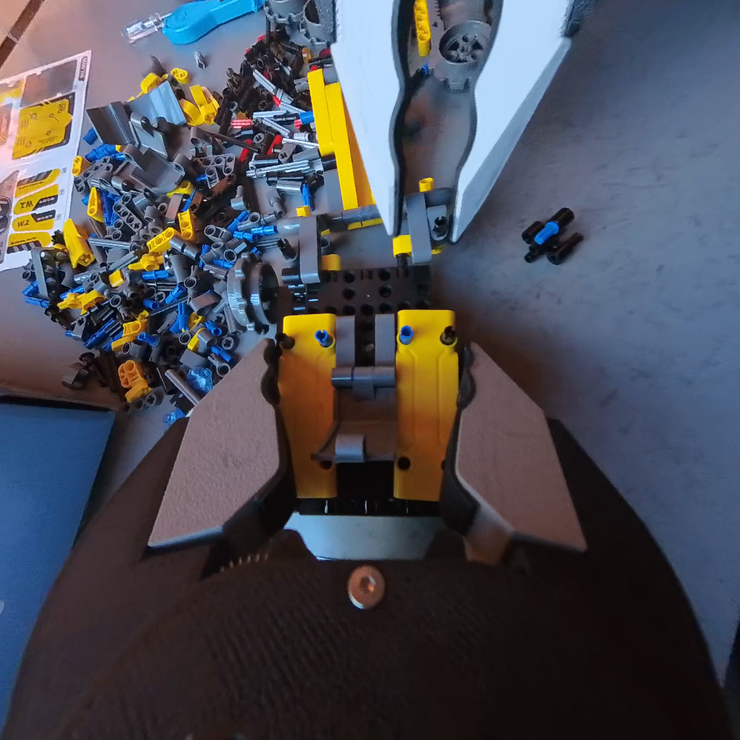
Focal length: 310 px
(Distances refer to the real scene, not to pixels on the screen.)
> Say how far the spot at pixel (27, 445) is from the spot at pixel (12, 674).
It comes to 105 mm.
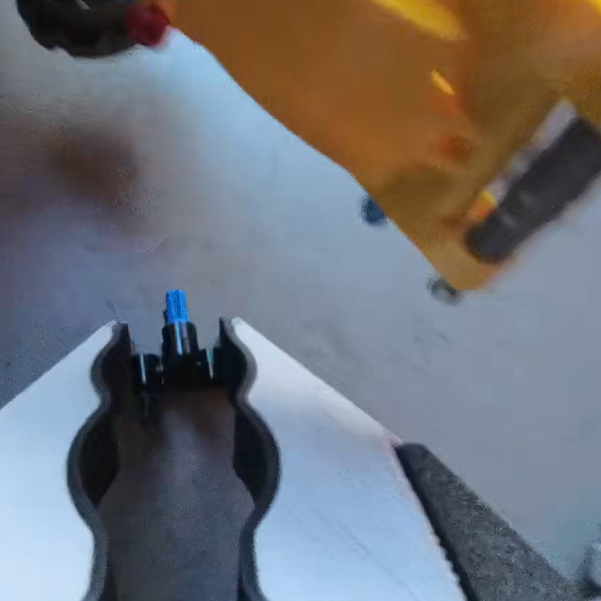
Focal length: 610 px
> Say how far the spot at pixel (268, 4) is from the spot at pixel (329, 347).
It comes to 96 mm.
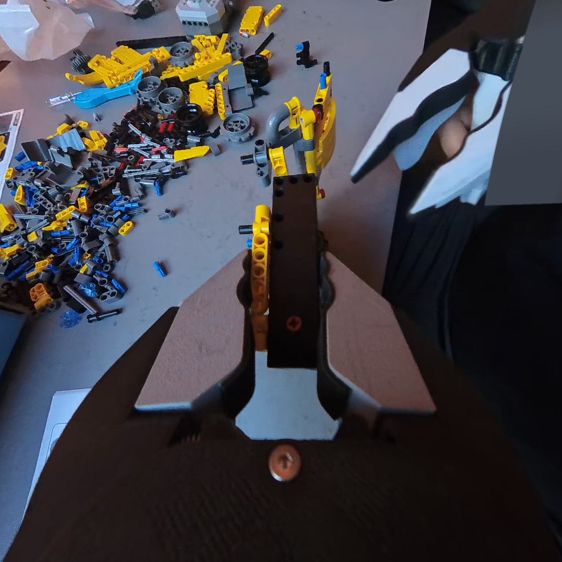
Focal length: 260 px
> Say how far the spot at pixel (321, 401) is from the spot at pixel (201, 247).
It comes to 204 mm.
